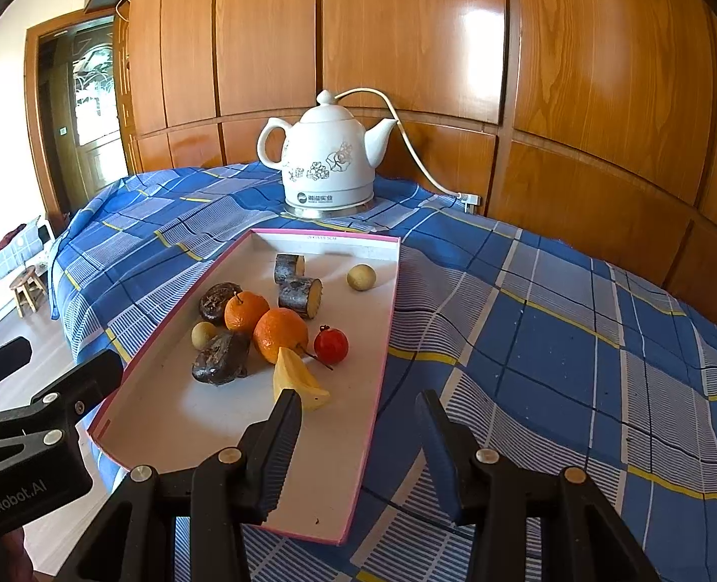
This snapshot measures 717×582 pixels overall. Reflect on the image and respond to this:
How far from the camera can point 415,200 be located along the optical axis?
1.793 ft

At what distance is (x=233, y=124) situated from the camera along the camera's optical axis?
2.415ft

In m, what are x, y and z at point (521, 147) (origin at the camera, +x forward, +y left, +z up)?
(0.428, -0.273, 0.248)

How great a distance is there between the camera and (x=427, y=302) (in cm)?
28.3

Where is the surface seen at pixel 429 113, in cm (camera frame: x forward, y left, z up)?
(48.6, -12.9, 32.8)

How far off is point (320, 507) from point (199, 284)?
0.232 meters

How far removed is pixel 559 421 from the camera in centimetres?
18.9

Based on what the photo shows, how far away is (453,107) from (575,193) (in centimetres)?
25.5

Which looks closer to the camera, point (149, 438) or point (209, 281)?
point (149, 438)

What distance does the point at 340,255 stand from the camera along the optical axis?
36.2 cm

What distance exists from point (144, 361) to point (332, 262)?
0.737ft

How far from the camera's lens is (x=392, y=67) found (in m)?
0.462

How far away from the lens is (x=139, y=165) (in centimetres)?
116.7

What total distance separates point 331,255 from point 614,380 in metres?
0.345

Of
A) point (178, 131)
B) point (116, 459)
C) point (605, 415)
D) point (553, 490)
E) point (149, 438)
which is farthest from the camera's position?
point (178, 131)

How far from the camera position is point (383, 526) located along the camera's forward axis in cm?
13.4

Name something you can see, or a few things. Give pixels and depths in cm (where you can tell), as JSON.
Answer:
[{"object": "tray", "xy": [384, 344]}, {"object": "blue checked cloth", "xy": [540, 344], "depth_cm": 25.8}]

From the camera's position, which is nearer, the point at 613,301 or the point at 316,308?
the point at 316,308
